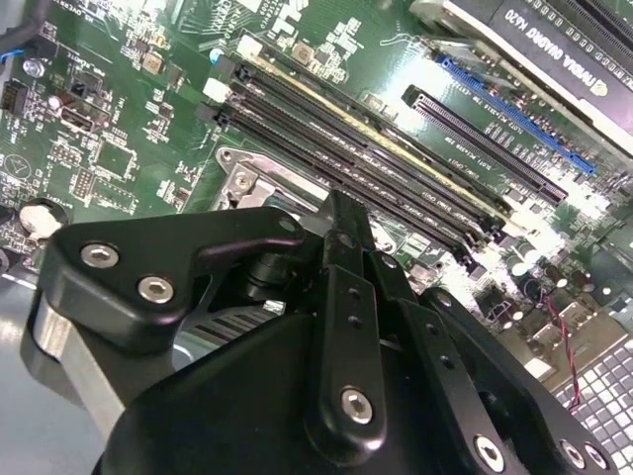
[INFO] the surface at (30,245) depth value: 21.2 centimeters.
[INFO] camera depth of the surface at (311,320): 9.1 centimeters.
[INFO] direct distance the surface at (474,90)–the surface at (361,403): 15.3 centimeters.
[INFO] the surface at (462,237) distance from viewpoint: 20.3 centimeters.
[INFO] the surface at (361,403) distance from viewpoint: 6.6 centimeters.
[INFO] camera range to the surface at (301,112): 17.4 centimeters.
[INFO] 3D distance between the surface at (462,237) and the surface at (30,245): 23.3 centimeters.
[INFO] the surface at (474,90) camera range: 17.1 centimeters.
